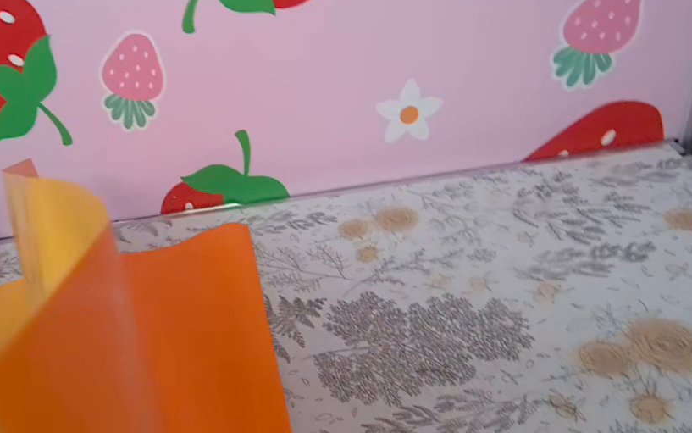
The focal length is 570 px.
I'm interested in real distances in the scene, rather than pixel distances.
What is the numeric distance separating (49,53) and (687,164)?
24.19 inches

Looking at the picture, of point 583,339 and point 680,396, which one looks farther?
point 583,339

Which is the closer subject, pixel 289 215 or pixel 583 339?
pixel 583 339

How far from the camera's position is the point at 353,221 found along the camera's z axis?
0.576 m

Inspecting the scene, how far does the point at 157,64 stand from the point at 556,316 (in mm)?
411

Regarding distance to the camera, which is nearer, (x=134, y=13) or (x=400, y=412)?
(x=400, y=412)

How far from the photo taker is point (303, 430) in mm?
386

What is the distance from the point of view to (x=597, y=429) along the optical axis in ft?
1.267

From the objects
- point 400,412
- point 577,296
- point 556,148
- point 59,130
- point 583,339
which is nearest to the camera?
point 400,412

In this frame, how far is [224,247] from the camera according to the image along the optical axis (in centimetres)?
54.5

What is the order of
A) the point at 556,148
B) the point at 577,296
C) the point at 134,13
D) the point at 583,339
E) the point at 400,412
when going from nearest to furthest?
the point at 400,412, the point at 583,339, the point at 577,296, the point at 134,13, the point at 556,148

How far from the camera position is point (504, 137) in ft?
2.143

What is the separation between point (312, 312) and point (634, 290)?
232 mm

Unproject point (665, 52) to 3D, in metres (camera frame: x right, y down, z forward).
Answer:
(0.284, -0.143, 0.631)

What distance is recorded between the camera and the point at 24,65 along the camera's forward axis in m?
0.535

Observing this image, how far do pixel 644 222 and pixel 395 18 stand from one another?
0.877 feet

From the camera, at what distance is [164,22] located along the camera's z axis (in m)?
0.539

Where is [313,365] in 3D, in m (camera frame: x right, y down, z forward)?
(-0.028, 0.104, 0.429)

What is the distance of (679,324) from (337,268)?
0.783ft

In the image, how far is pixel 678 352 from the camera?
0.431 metres

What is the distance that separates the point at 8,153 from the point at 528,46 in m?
0.550

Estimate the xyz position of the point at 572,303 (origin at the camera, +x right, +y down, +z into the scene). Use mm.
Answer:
(155, 60, 470)

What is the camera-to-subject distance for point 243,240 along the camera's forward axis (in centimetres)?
55.1
